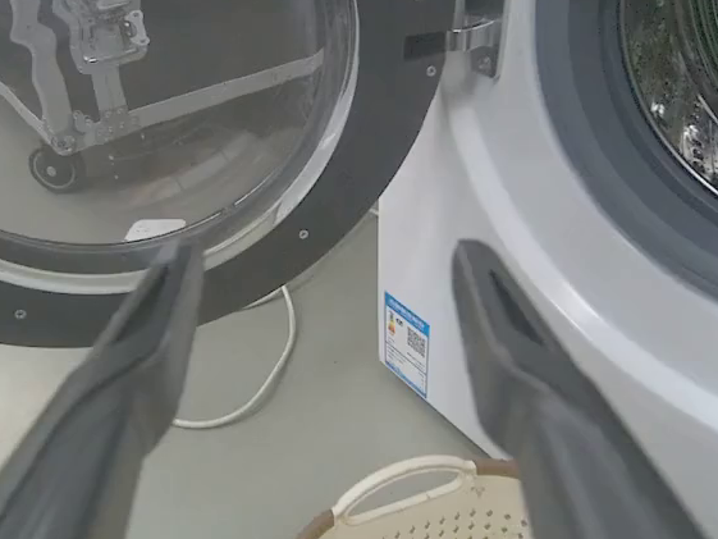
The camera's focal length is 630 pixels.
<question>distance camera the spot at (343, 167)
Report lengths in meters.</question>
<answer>0.446 meters.</answer>
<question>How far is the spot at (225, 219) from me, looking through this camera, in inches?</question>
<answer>14.7 inches.</answer>
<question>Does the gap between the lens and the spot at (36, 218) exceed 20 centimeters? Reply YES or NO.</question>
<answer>YES.</answer>
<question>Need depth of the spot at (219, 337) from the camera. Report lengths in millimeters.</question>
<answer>836 millimeters.</answer>
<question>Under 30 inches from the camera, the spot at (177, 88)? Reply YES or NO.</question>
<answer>YES.</answer>
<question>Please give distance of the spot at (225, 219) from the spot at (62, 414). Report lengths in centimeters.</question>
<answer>30.6 centimeters.</answer>
